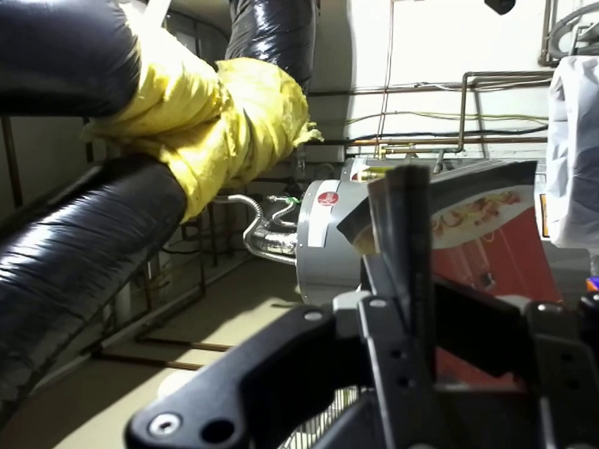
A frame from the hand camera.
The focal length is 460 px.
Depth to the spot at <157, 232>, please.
About 138.3 centimetres.
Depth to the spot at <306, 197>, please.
About 155.6 centimetres.
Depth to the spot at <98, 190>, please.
About 127.2 centimetres.
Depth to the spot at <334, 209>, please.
About 149.7 centimetres.
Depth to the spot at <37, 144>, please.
About 139.3 centimetres.
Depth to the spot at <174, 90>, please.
About 137.4 centimetres.
